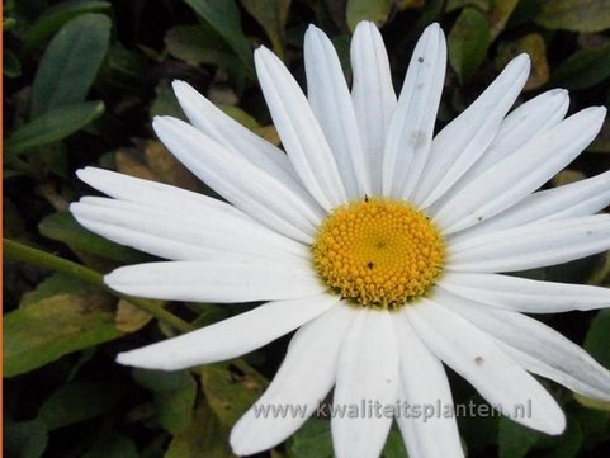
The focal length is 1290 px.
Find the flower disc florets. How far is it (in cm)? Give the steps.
Position in the image: (378, 251)
Endpoints: (313, 246), (443, 256)
Apparent size = sqrt((443 - 313)**2 + (256 - 246)**2) = 130 px
Real size ~ 2.2 cm
Distance = focal length * real size / apparent size = 1290 * 2.2 / 130 = 21.8 cm
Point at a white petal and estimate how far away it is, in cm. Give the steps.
Position in the image: (184, 232)
Endpoints: (70, 209), (308, 253)
Apparent size = sqrt((308 - 70)**2 + (253 - 209)**2) = 242 px
Real size ~ 3.6 cm
Distance = focal length * real size / apparent size = 1290 * 3.6 / 242 = 19.2 cm
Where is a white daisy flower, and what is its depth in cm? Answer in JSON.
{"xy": [376, 250], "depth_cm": 21.5}
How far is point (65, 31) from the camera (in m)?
0.27
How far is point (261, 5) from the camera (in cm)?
28.4
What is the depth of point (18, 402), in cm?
27.5
